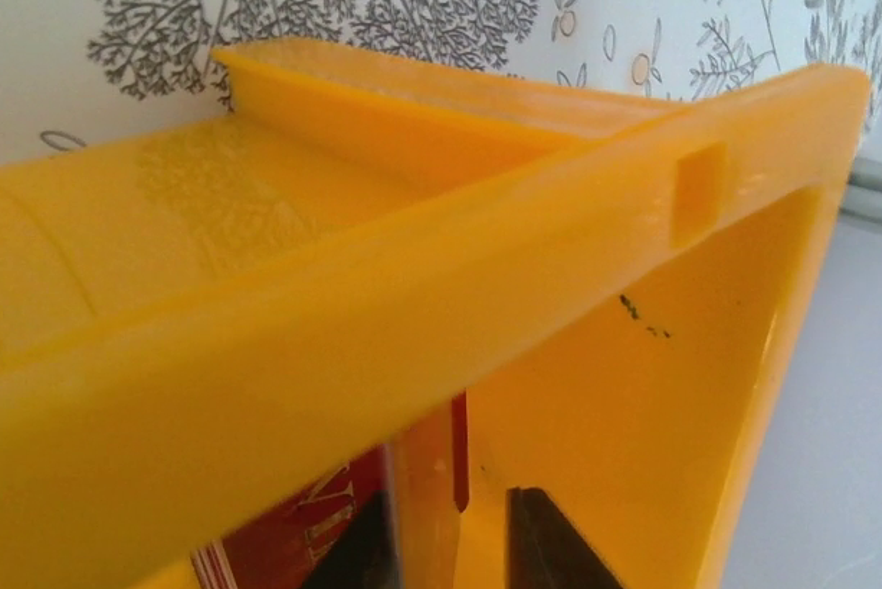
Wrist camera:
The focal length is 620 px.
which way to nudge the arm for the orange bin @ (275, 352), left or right Left.
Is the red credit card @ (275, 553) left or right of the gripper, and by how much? Left: 1.3 inches.
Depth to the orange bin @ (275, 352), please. 1.5 inches.
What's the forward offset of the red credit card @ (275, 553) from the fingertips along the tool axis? 0.2 inches.
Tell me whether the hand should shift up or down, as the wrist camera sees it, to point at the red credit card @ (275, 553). Down.
